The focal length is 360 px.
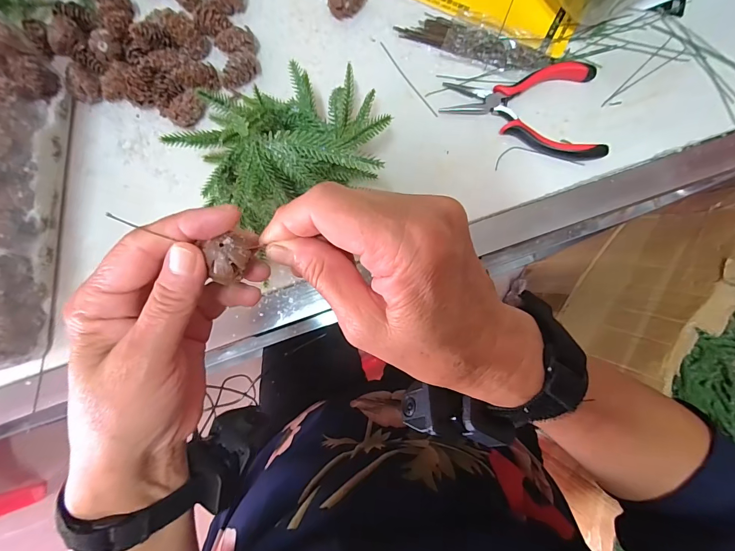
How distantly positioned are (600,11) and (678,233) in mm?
531

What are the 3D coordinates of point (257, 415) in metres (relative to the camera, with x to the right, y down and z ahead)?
(-0.073, 0.093, 0.239)

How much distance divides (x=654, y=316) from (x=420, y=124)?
0.571 meters

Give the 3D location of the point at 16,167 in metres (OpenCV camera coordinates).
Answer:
(-0.267, -0.082, 0.275)

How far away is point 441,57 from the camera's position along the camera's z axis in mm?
322

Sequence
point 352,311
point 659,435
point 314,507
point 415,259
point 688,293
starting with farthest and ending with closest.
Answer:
point 688,293
point 314,507
point 659,435
point 352,311
point 415,259

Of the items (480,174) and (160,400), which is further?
(480,174)

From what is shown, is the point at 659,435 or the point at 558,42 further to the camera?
the point at 558,42

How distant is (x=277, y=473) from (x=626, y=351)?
1.999 feet

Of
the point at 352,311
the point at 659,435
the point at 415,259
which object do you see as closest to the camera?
the point at 415,259

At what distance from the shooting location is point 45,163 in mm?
294

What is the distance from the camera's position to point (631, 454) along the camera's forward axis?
19.4cm

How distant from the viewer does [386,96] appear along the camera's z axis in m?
0.322

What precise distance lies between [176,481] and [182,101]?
28.6cm

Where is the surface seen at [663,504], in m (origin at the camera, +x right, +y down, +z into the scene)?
(0.191, 0.147, 0.232)

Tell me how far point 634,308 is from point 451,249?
0.675m

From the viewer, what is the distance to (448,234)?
134mm

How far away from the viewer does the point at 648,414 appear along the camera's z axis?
0.637ft

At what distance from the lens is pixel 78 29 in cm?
31.3

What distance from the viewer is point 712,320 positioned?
0.570 meters

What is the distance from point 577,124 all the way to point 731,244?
500mm

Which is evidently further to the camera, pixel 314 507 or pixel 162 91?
pixel 162 91

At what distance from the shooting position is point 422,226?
12.9 cm
